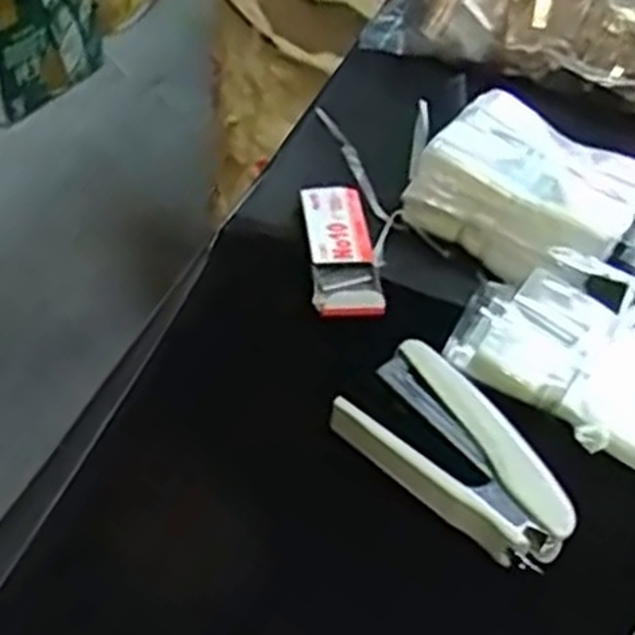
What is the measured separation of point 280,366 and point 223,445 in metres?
0.053

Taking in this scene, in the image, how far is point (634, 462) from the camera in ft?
1.192

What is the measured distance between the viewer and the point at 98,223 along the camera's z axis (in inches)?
61.15

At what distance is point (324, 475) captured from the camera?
0.404m

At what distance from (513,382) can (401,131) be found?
197 millimetres

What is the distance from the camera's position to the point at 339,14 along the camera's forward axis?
103.9 cm

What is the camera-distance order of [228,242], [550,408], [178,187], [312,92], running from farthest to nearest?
[178,187] → [312,92] → [228,242] → [550,408]

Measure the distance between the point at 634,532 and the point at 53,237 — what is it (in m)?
1.395

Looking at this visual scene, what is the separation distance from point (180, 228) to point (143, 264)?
0.313 feet

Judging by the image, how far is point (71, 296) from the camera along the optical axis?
1.540 meters

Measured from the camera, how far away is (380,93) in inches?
21.19

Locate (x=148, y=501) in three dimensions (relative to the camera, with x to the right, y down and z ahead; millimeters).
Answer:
(-83, 91, 444)

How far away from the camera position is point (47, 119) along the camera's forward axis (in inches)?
65.77

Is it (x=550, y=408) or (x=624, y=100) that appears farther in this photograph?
(x=624, y=100)

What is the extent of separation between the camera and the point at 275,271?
16.67 inches

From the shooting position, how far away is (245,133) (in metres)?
1.001

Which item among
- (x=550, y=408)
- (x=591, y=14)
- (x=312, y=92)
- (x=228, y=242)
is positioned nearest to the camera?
(x=550, y=408)

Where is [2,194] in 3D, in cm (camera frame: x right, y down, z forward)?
(-57.6, -22.4, 165.0)

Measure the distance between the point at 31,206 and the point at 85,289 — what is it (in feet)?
0.714

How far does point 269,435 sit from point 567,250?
15.5 centimetres

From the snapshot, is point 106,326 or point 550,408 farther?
point 106,326

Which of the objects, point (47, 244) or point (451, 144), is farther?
point (47, 244)

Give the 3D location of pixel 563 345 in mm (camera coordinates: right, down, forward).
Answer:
(106, 12, 396)
